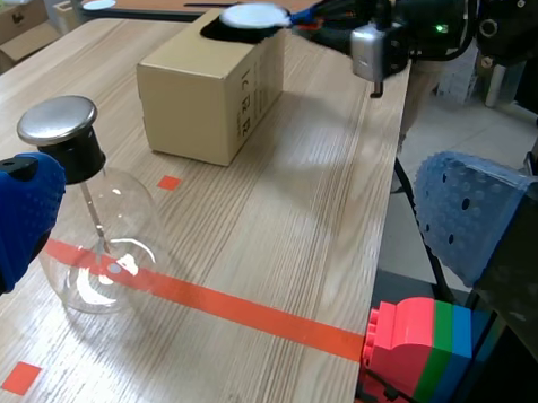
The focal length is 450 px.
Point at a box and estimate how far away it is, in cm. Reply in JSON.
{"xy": [207, 89], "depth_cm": 41.7}
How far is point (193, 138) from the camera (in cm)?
45.9
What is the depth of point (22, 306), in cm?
34.7
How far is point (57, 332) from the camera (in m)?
0.33
